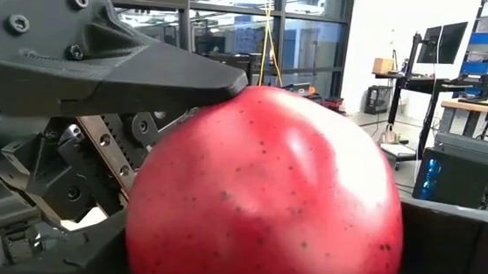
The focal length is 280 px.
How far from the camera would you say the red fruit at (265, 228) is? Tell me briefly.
Roughly 6.1 centimeters.

